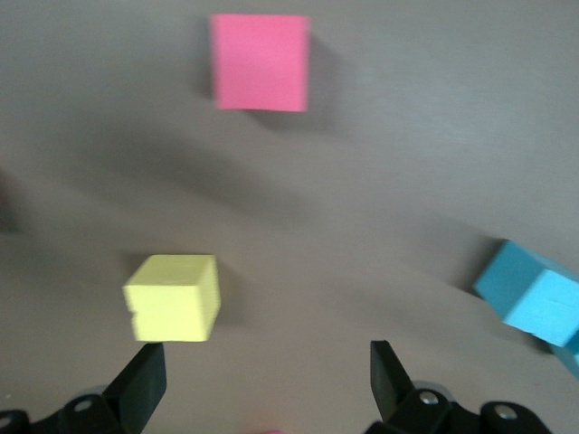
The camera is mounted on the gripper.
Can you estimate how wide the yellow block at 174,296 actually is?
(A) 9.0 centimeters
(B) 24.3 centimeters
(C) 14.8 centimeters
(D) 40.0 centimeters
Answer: (A) 9.0 centimeters
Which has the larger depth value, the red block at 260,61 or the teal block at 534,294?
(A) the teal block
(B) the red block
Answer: (A) the teal block
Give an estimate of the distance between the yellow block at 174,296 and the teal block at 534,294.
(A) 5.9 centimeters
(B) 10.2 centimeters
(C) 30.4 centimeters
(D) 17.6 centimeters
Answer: (C) 30.4 centimeters
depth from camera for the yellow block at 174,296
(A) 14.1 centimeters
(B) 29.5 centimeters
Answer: (B) 29.5 centimeters
